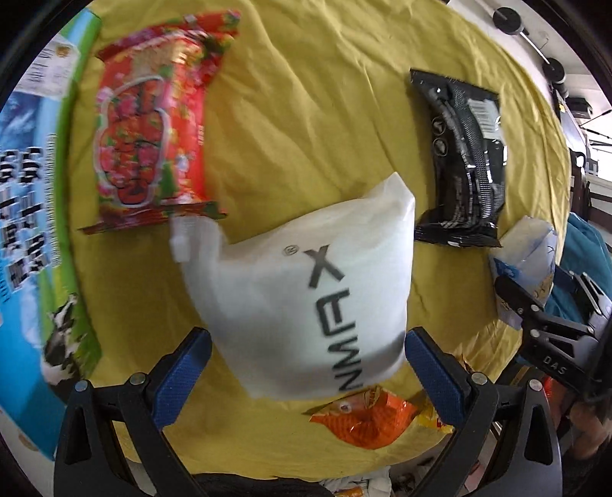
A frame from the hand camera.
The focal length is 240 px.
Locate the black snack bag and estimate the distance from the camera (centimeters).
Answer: (463, 161), 10.3 cm
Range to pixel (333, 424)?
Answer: 15.3 cm.
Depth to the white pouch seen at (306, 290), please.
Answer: 8.4 cm.
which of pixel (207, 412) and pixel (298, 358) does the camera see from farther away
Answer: Pixel (207, 412).
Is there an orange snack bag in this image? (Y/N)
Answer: Y.
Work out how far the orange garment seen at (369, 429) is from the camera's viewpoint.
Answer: No orange garment in view, so I can't say.
